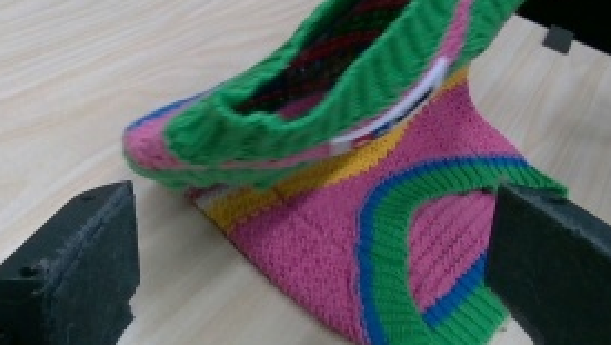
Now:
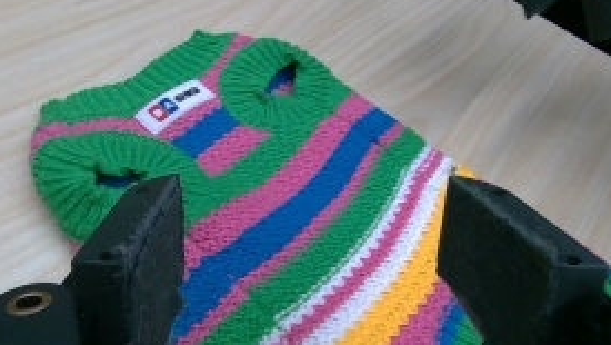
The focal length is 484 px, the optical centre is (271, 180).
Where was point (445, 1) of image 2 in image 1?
out of view
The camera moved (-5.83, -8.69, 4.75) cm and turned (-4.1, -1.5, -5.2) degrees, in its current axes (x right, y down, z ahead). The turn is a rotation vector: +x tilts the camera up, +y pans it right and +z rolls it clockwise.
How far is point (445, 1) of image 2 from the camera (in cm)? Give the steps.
Same point in image 1: out of view, so can't triangulate
Depth by eye ≈ 37.7 cm
